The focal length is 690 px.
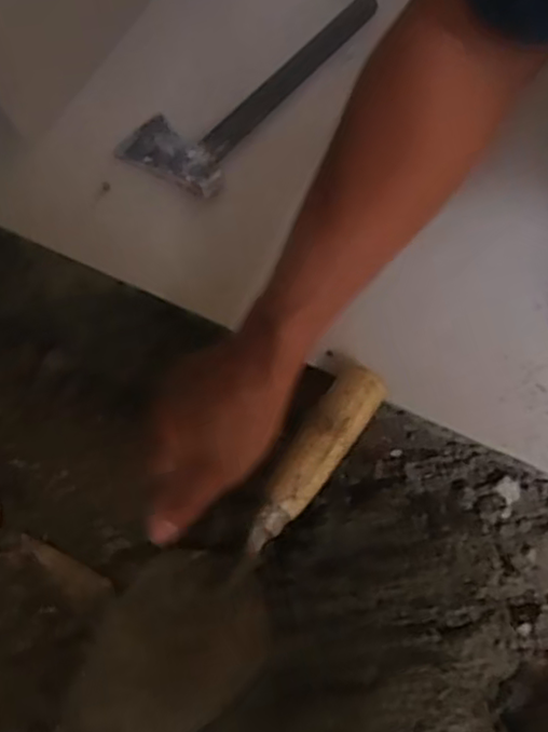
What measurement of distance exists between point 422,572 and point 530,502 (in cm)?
10.7

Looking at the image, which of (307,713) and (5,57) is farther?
(5,57)

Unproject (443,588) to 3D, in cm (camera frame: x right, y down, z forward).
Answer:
(10.3, 13.6, 44.4)

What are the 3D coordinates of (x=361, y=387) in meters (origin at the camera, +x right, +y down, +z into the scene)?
(0.058, 0.013, 0.467)

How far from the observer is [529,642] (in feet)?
1.565

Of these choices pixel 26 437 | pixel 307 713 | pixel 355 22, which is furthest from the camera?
pixel 355 22

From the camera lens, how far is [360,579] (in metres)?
0.457

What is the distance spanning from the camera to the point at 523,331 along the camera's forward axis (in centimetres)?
53.4

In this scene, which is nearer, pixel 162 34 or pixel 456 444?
pixel 456 444

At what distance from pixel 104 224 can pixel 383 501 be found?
297 millimetres

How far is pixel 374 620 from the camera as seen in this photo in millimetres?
445

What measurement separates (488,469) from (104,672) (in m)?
0.290

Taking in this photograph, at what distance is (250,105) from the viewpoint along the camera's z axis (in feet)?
1.913

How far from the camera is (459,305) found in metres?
0.543

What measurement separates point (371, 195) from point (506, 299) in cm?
23.3

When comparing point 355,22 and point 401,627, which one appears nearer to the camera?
point 401,627

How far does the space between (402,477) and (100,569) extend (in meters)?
0.217

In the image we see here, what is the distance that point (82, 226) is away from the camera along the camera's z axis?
1.747ft

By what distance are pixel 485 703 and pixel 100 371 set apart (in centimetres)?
32.7

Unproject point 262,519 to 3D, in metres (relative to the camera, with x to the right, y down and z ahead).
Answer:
(-0.008, 0.094, 0.436)

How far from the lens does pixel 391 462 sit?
1.678 ft

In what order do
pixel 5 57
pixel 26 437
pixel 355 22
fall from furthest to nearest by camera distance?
pixel 355 22, pixel 5 57, pixel 26 437

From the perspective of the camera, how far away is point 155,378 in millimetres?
510
